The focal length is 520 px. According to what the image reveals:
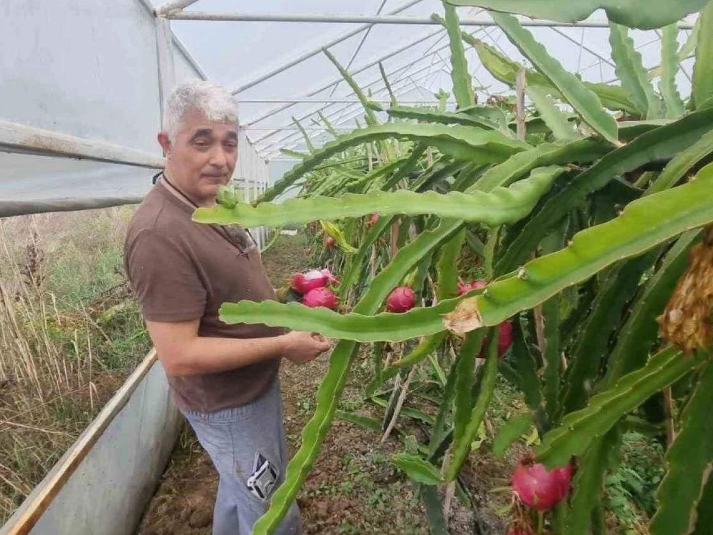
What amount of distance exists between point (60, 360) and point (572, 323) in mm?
1413

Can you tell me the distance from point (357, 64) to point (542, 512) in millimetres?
4763

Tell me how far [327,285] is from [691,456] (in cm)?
74

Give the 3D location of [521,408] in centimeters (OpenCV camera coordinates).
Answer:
(54, 47, 174)

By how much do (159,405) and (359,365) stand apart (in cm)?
82

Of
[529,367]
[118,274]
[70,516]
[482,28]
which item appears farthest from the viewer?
[482,28]

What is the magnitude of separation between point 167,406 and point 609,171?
166 centimetres

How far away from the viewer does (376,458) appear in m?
1.52

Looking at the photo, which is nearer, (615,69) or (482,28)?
(615,69)

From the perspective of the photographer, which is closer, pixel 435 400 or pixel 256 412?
pixel 256 412

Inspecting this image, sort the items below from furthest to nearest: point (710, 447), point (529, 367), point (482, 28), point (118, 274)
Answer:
point (482, 28), point (118, 274), point (529, 367), point (710, 447)

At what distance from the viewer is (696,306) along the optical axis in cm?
30

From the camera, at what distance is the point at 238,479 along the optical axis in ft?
3.30

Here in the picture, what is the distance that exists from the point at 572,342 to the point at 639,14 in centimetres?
39

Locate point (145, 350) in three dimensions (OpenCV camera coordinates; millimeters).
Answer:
(-756, 298, 1794)

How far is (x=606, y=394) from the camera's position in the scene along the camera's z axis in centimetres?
37

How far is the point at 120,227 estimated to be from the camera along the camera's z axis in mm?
1864

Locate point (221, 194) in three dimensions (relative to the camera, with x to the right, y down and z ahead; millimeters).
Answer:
(-111, -60, 417)

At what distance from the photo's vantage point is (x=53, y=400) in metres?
1.30

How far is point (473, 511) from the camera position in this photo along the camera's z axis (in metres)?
1.21

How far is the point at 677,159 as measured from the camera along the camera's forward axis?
0.39 meters

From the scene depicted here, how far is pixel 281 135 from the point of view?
6.79m
